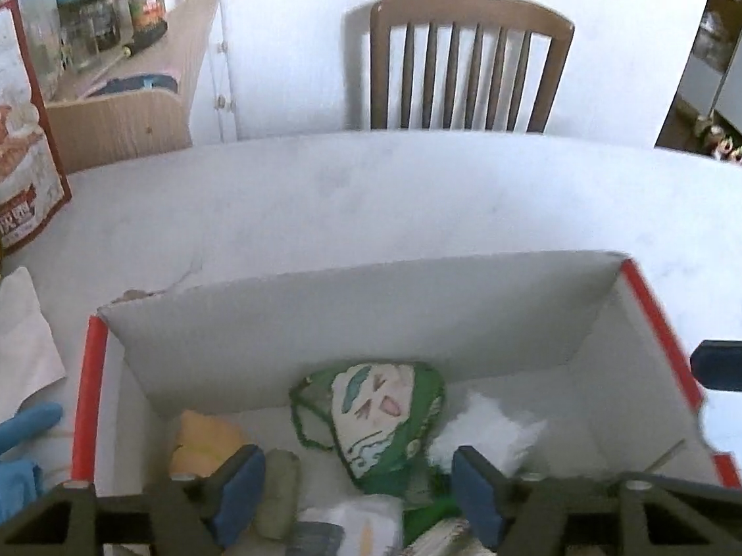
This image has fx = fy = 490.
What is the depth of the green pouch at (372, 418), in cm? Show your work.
Actual size ≈ 7.4 cm
Opposite edges: (296, 385), (423, 440)
Apparent size = sqrt((423 - 296)^2 + (440 - 385)^2) = 138 px
Distance = focal length * actual size / apparent size = 490 * 7.4 / 138 = 26.3 cm
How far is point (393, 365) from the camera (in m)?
0.258
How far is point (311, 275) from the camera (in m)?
0.209
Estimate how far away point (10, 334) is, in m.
0.299
